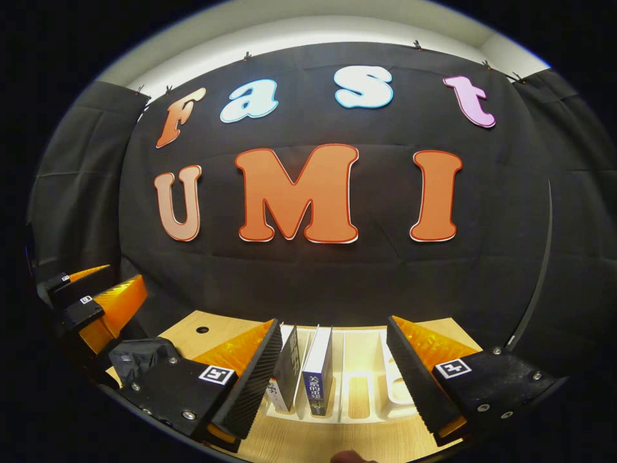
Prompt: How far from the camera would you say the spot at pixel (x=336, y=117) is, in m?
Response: ~0.52 m.

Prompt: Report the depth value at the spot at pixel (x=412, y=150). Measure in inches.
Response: ~20 in.

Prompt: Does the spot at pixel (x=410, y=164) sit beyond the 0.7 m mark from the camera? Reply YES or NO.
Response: NO.

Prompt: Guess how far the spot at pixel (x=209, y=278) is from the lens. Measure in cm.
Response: ~74 cm.

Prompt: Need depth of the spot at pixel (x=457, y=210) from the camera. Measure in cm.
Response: ~51 cm.

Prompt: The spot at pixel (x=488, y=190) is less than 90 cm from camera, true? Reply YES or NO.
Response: YES.

